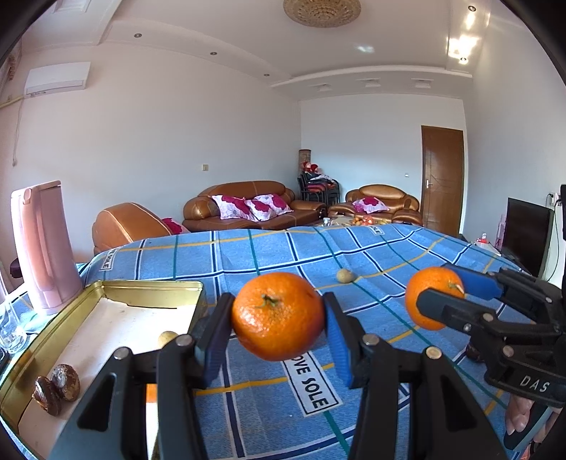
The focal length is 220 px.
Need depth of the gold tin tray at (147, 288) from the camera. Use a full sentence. In this image, the depth of the gold tin tray at (147, 288) is roughly 0.26 m.
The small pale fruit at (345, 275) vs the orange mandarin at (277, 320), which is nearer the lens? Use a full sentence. Between the small pale fruit at (345, 275) and the orange mandarin at (277, 320), the lens is nearest to the orange mandarin.
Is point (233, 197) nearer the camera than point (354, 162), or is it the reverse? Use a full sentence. Point (233, 197) and point (354, 162) differ in depth, and the closer of them is point (233, 197).
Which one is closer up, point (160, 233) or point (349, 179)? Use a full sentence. Measured from the camera, the closer of point (160, 233) and point (349, 179) is point (160, 233).
